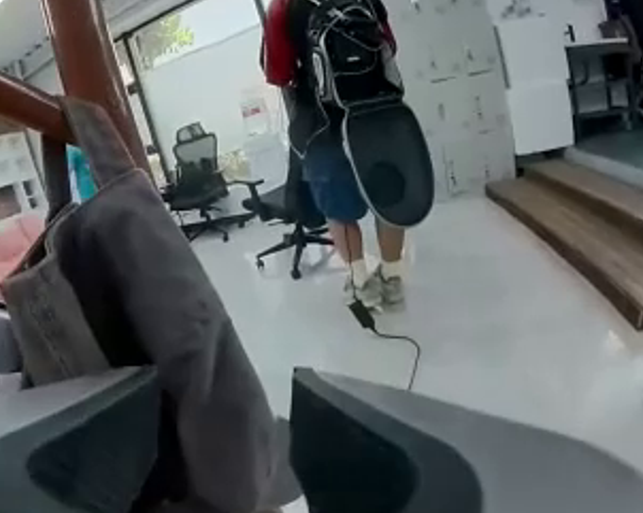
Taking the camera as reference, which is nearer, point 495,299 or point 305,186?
point 495,299

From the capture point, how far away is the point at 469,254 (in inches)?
71.80

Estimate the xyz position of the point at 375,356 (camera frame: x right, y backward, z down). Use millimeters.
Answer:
(219, -1290, 389)

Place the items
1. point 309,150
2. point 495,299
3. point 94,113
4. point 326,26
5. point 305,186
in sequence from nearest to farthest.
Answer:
point 94,113 → point 326,26 → point 309,150 → point 495,299 → point 305,186

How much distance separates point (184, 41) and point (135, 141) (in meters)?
3.82

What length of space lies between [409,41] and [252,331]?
2268 millimetres

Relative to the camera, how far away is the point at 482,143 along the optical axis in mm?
2414

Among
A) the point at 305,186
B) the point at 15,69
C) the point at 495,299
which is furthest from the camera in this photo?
the point at 15,69

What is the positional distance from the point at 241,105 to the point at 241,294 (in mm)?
1811

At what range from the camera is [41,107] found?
9.3 centimetres

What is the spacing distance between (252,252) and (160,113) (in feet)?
7.38

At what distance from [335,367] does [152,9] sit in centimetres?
377.4

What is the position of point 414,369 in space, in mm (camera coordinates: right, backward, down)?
(346, -1198, 409)

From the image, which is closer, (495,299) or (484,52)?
(495,299)

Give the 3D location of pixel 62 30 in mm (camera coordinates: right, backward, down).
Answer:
(-120, -99, -111)

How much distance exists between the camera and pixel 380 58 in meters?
1.10

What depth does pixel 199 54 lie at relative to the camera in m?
2.91

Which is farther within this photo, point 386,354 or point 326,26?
point 386,354

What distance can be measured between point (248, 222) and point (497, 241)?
2.19 meters

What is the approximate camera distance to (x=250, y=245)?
2.59 meters

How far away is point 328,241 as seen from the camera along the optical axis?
2.18 m

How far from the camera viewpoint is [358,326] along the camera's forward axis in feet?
4.80

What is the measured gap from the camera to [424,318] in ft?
4.71
